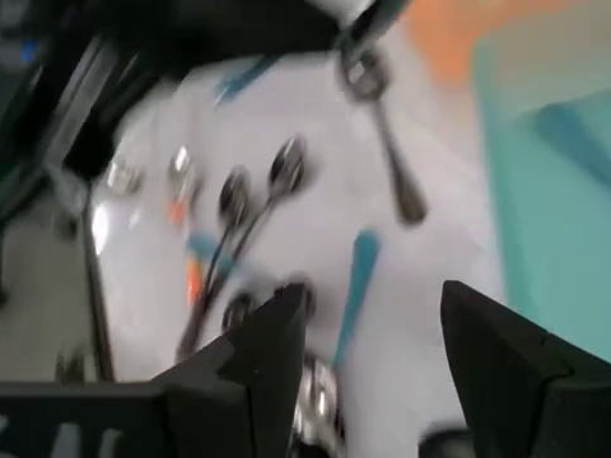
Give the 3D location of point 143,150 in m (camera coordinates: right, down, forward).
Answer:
(-0.209, -0.101, 0.546)

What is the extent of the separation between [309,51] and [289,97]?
28.0cm

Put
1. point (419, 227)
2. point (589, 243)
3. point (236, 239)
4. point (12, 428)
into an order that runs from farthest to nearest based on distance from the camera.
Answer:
1. point (236, 239)
2. point (419, 227)
3. point (589, 243)
4. point (12, 428)

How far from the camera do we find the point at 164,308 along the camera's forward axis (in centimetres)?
38.2

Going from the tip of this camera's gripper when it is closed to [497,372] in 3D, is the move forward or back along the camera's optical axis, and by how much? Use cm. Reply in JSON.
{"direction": "back", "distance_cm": 3.4}

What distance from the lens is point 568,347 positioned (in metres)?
0.066

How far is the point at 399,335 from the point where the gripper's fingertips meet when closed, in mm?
159

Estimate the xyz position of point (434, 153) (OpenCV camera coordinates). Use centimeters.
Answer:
(9.7, -5.7, 30.5)

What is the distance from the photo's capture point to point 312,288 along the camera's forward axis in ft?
1.000

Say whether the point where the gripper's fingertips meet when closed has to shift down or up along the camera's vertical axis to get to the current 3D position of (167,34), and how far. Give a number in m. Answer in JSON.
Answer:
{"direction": "up", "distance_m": 0.093}

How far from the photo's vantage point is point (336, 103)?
0.390 m

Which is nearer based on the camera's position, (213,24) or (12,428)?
(12,428)

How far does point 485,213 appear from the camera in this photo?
0.860 ft

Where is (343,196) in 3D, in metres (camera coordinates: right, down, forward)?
(0.031, -0.026, 0.331)

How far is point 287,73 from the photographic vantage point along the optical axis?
45.7 centimetres

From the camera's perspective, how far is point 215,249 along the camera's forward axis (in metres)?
0.379

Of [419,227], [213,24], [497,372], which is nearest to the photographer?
[497,372]

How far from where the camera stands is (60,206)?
605 millimetres

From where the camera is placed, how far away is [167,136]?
53.0 centimetres

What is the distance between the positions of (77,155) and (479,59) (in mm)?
224

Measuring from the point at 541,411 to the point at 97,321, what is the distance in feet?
1.456

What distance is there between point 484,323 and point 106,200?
54.4 cm

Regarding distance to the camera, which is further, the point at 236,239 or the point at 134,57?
the point at 236,239

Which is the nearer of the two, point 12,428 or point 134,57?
point 12,428

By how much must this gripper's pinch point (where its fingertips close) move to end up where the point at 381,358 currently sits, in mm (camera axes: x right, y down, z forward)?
(30, 61, 145)

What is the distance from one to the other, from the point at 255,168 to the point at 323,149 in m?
0.076

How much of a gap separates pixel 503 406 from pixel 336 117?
0.337m
